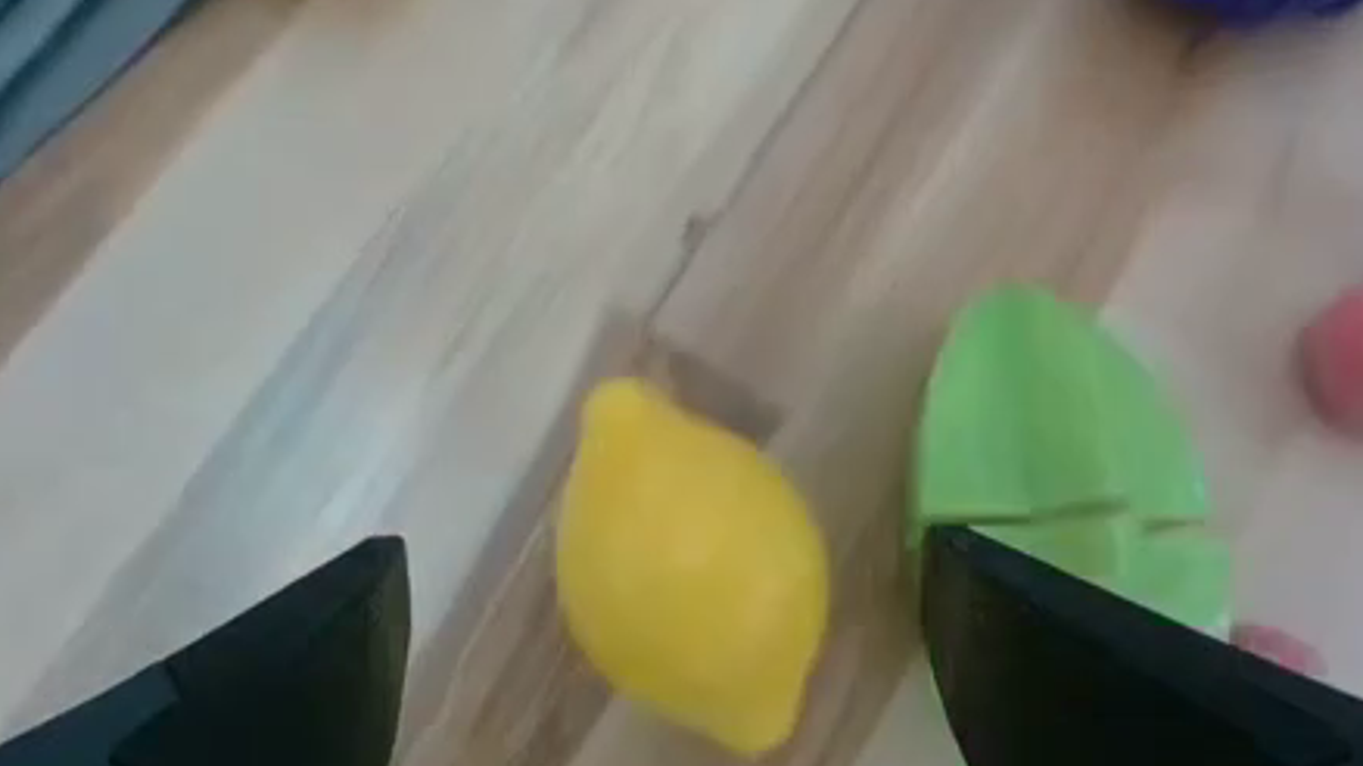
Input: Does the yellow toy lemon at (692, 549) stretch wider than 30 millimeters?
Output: yes
